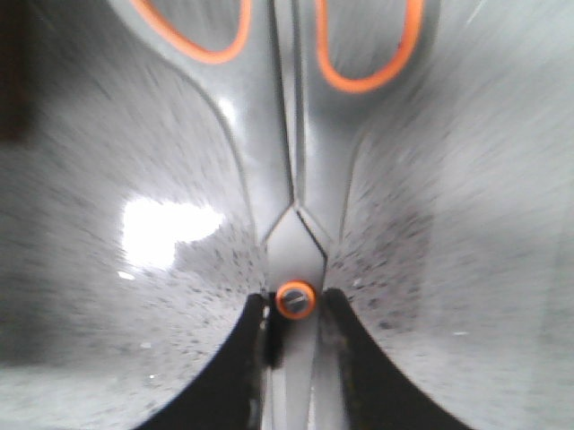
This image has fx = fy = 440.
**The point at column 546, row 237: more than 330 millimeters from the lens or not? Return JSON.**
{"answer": false}

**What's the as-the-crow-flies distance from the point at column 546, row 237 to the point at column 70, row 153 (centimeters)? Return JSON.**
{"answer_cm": 21.4}

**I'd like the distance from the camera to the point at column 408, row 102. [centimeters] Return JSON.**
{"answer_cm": 19.4}

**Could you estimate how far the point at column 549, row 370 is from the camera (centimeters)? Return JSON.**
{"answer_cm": 20.7}

